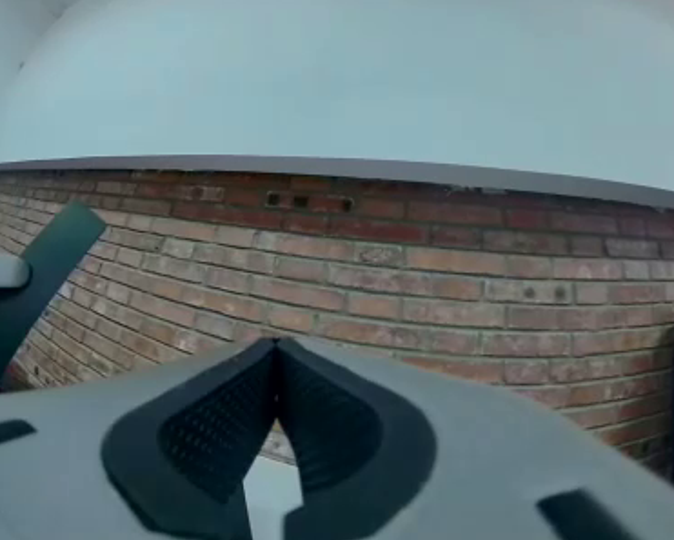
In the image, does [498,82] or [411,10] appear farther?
[411,10]

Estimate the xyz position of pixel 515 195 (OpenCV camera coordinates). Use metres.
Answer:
(0.450, -0.163, 0.635)

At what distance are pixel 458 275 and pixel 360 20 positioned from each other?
0.741 metres

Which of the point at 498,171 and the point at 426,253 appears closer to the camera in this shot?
the point at 498,171

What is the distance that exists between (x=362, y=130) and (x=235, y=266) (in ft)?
1.476

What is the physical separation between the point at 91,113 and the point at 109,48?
19.01 inches

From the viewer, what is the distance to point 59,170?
79.6cm

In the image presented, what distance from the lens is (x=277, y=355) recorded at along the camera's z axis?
108 millimetres

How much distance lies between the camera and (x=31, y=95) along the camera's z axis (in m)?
0.764

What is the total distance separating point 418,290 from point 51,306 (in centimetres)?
120.3

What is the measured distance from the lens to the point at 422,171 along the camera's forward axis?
56.6cm

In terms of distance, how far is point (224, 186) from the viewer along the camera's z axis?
2.309 ft

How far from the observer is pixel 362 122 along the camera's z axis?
549mm

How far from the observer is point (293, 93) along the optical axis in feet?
1.890

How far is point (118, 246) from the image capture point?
70.3cm

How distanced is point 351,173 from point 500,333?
48.9 cm

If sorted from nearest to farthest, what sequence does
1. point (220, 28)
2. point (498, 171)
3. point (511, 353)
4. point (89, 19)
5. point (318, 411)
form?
point (318, 411)
point (498, 171)
point (511, 353)
point (220, 28)
point (89, 19)

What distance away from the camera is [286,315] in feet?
2.096

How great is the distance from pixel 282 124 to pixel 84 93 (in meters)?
1.012

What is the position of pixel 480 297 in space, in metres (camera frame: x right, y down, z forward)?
(0.319, 0.068, 0.613)

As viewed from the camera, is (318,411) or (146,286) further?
(146,286)

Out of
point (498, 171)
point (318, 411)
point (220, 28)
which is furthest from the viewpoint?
point (220, 28)

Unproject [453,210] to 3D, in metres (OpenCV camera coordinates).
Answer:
(0.281, -0.133, 0.644)
